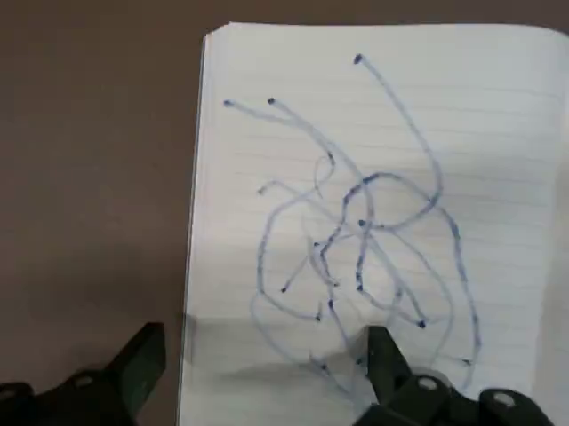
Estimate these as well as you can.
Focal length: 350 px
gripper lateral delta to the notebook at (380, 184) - 5 cm to the right
